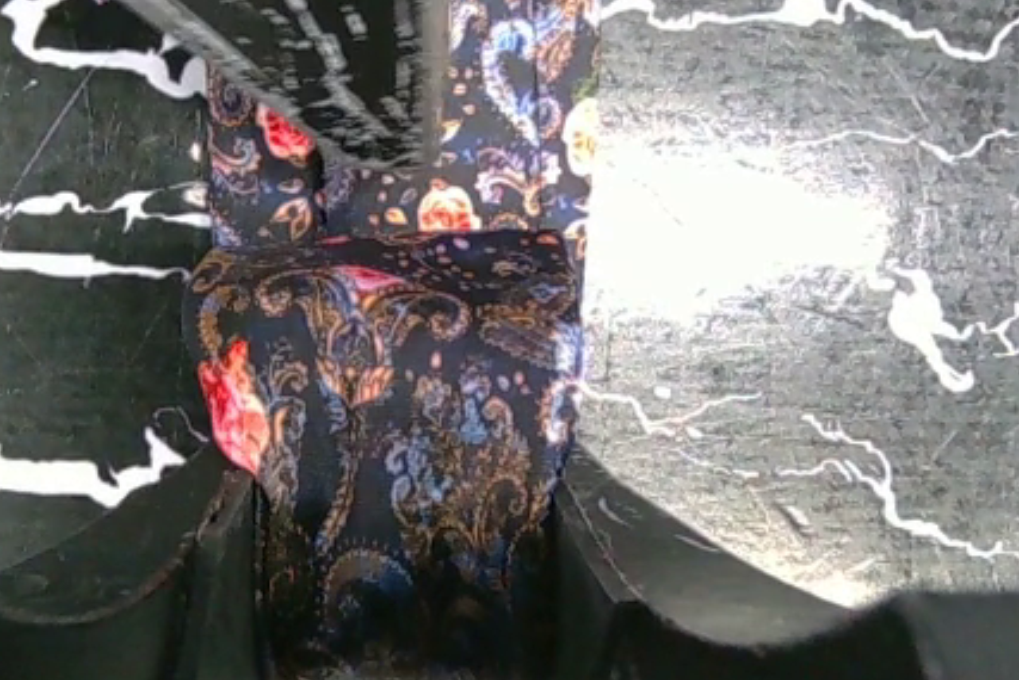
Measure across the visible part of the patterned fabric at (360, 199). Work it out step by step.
True size ≈ 5.9 cm
Edge pixels: (212, 189), (585, 216)
Size in pixels = √((585 − 212)² + (216 − 189)²) = 374 px
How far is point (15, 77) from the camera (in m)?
0.150
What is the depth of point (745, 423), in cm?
15.9
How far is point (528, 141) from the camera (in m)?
0.144
